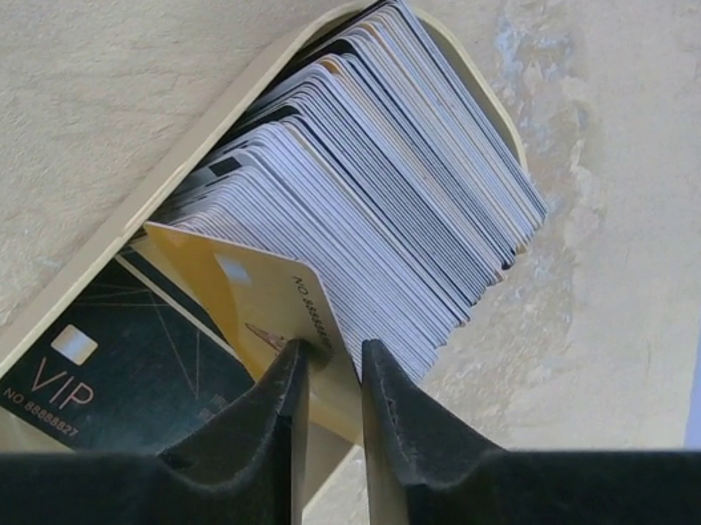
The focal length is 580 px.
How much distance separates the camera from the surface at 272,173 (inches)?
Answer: I'd estimate 5.5 inches.
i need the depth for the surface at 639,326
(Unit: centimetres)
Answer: Looks like 31.2 centimetres.
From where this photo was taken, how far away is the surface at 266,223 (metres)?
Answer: Looks like 0.140 metres.
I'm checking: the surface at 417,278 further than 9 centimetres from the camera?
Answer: Yes
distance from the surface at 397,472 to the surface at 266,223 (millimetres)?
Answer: Approximately 87 millimetres.
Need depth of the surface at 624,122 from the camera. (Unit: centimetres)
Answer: 27.7 centimetres from the camera.
